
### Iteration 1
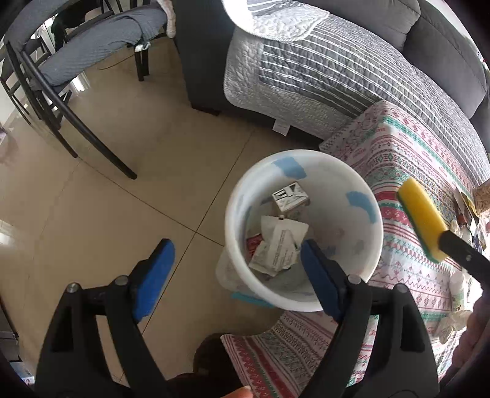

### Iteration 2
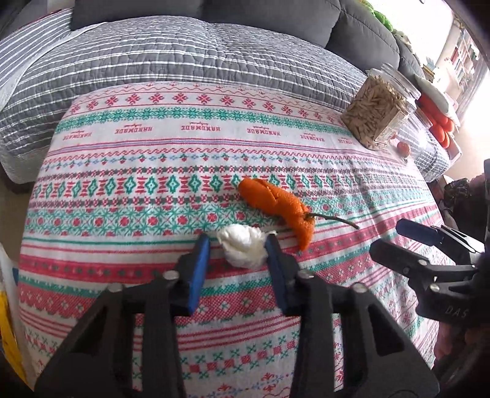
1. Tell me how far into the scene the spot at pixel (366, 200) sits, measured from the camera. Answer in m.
0.192 m
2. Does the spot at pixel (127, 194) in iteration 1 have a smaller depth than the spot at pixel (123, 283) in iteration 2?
No
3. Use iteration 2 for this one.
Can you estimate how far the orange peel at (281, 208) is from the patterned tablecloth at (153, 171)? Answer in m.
0.108 m
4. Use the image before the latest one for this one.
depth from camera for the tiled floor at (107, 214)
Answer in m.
0.489 m
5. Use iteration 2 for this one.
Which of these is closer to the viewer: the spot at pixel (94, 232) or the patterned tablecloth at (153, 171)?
The spot at pixel (94, 232)
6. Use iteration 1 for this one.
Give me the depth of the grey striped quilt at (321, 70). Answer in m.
0.307 m
